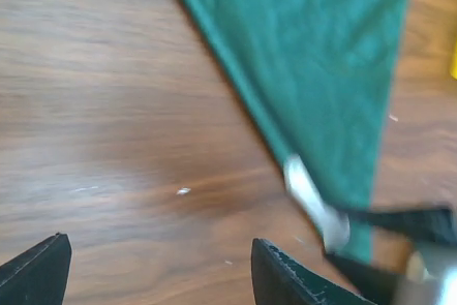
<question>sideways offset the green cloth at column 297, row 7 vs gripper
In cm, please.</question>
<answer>Around 10.7 centimeters right.</answer>
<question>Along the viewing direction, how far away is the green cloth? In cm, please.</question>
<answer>It's about 33.6 centimeters away.</answer>
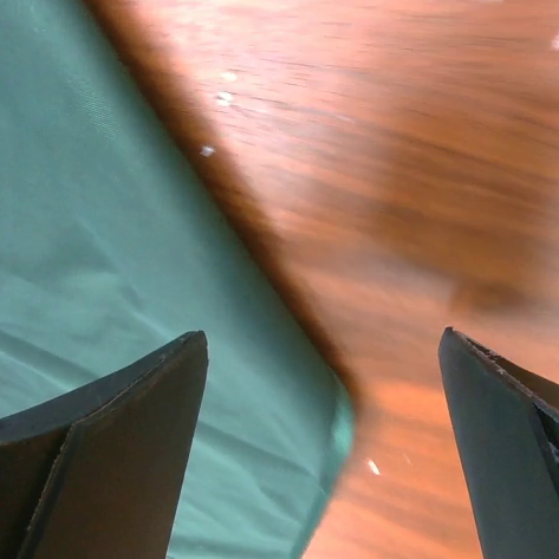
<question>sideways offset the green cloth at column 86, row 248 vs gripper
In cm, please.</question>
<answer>Around 10.1 centimeters left.</answer>
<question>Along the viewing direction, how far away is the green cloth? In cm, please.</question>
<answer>It's about 19.8 centimeters away.</answer>
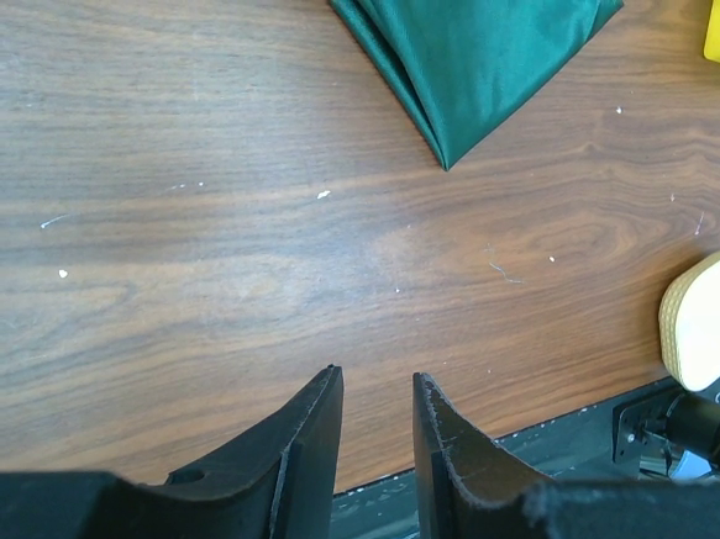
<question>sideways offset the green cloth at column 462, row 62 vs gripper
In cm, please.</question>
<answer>Around 5.0 centimeters right.</answer>
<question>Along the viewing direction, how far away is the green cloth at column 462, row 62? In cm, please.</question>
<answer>It's about 32.2 centimeters away.</answer>
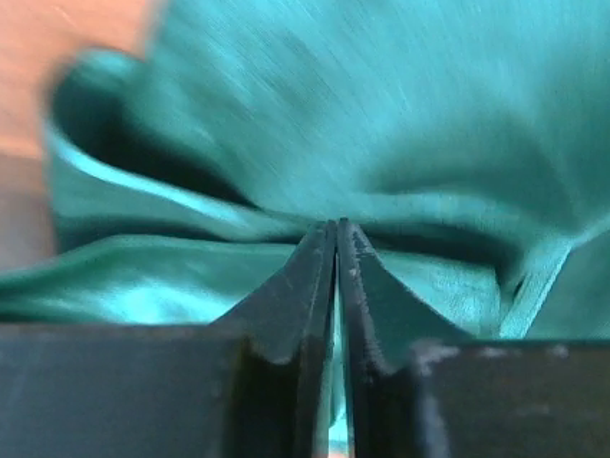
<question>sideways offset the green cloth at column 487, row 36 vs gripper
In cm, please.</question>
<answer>Around 3.6 centimeters right.</answer>
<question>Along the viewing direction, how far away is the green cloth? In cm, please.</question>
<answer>It's about 13.2 centimeters away.</answer>
